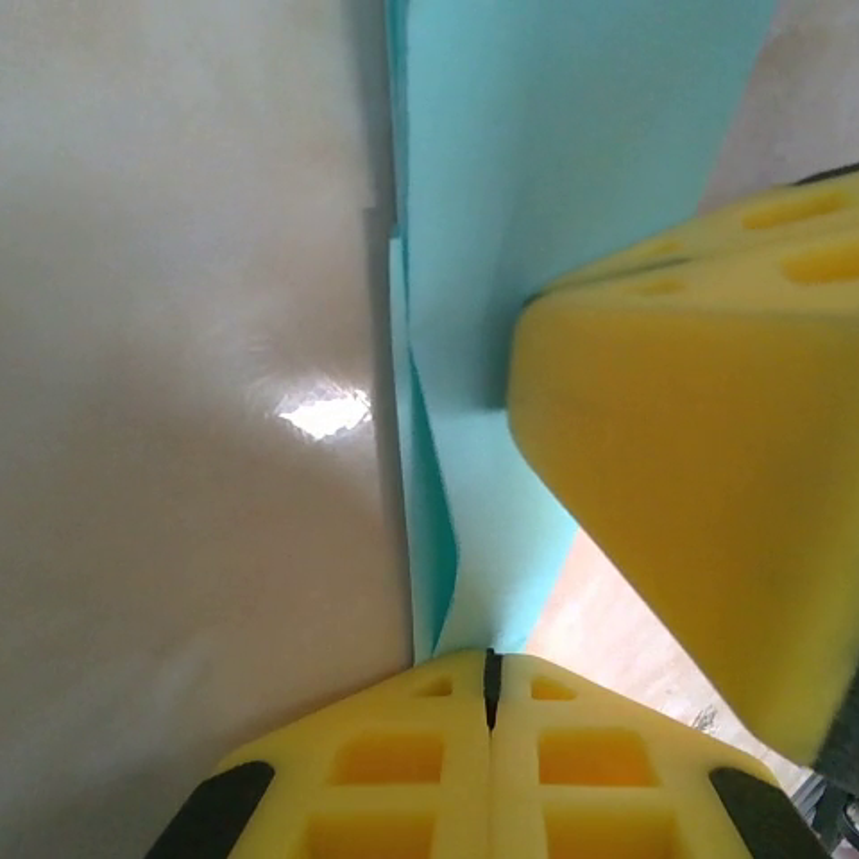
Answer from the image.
How far left/right must the TCP travel to sit in line with the paper at pixel (559, 124)? Give it in centimeters. Just the number. Positive means right.
Answer: 0.6
From this vantage point, how far off is the paper at pixel (559, 124)? Give it in centimeters. Just the number.
Answer: 6.7
In the wrist-mounted camera's frame, is an up or a down shift needed to point at the paper at pixel (559, 124)?
Answer: up
